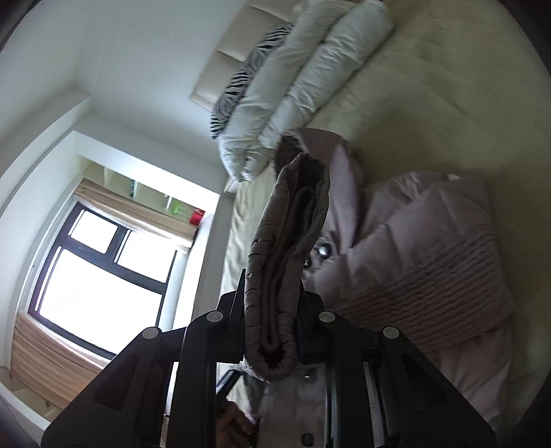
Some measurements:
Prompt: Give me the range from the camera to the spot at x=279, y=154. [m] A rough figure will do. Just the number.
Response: 0.47

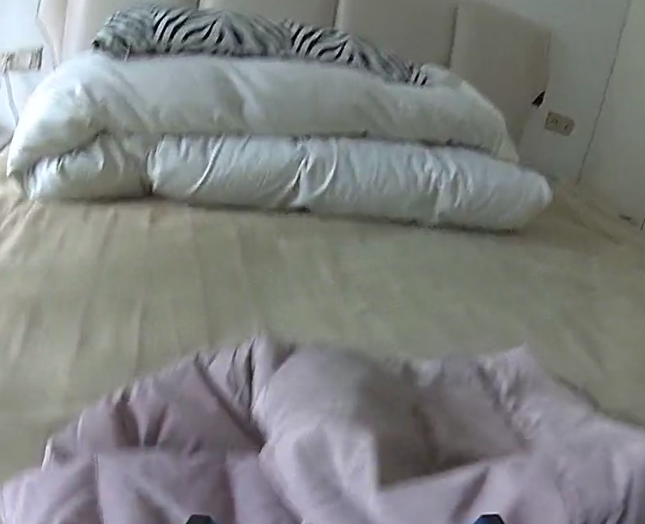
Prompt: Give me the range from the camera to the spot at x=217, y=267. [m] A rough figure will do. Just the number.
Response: 0.59

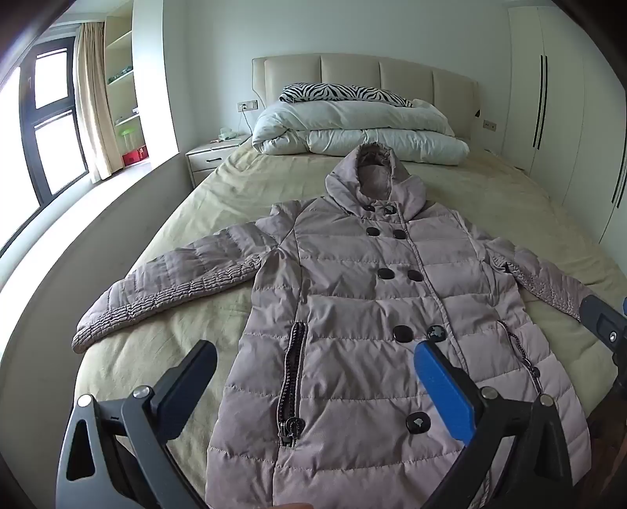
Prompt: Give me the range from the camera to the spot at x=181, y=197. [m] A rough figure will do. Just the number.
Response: 1.56

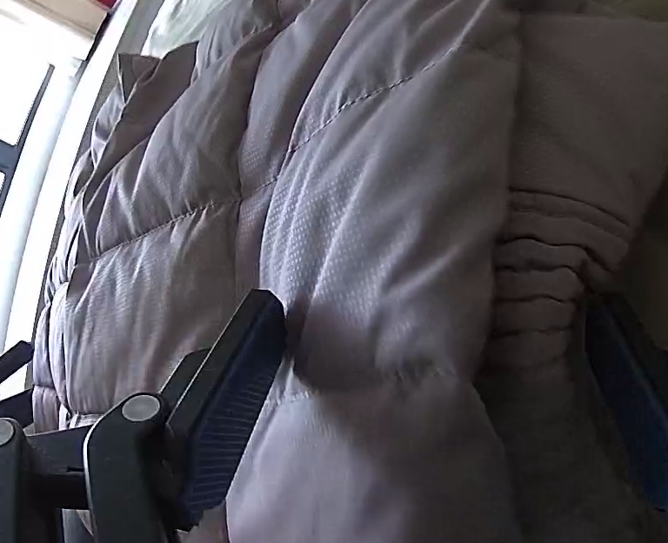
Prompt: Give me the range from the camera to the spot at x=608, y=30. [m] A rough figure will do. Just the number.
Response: 0.11

